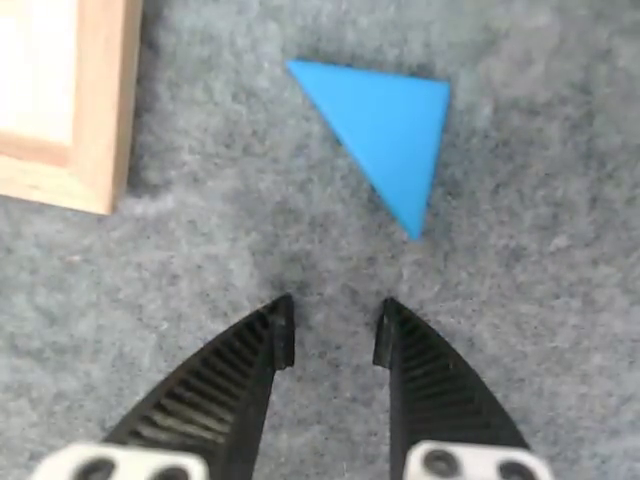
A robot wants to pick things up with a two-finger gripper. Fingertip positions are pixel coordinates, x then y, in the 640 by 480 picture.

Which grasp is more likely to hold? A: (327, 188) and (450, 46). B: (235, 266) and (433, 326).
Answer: A

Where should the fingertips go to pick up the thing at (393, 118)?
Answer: [[310, 182], [486, 52]]

